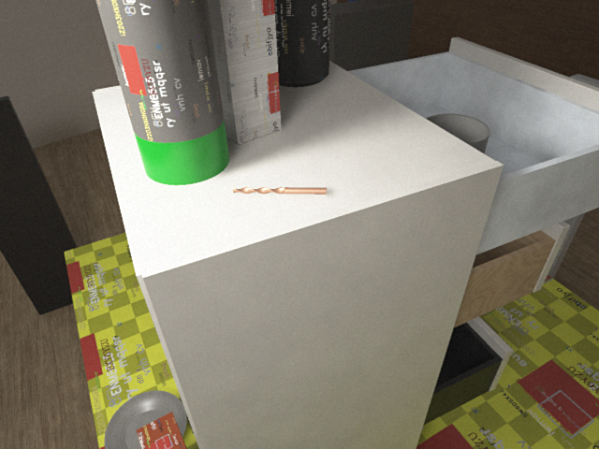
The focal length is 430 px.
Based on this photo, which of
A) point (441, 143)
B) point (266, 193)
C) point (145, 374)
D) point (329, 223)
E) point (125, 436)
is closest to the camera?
point (329, 223)

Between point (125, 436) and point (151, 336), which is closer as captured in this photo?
point (125, 436)

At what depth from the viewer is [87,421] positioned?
154.8 cm

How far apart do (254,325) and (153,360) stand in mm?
714

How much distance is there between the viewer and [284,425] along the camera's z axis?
0.47m

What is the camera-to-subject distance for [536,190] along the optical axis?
0.45m

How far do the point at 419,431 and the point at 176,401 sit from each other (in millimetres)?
479

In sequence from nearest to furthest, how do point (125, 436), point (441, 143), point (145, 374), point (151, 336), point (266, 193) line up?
point (266, 193) < point (441, 143) < point (125, 436) < point (145, 374) < point (151, 336)

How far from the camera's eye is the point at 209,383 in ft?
1.23

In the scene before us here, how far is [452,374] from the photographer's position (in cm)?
77.3

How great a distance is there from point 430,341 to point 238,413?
23.6cm

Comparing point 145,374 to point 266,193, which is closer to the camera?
point 266,193

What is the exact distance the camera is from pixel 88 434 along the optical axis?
4.956 ft

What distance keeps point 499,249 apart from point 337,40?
4.535 ft

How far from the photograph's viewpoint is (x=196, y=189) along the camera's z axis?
36.1 centimetres

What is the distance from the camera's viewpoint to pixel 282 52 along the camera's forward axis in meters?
0.51

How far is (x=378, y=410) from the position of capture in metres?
0.56

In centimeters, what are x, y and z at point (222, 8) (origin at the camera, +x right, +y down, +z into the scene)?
(-6.1, -17.1, 34.4)

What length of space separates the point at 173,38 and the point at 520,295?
1.727 feet

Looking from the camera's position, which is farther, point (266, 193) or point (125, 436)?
point (125, 436)

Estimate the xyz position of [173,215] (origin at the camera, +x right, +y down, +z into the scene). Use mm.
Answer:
(-97, -7, 333)

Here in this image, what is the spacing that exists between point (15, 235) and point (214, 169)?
167.3cm

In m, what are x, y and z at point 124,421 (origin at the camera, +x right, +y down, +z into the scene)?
(-0.344, 0.386, 0.851)
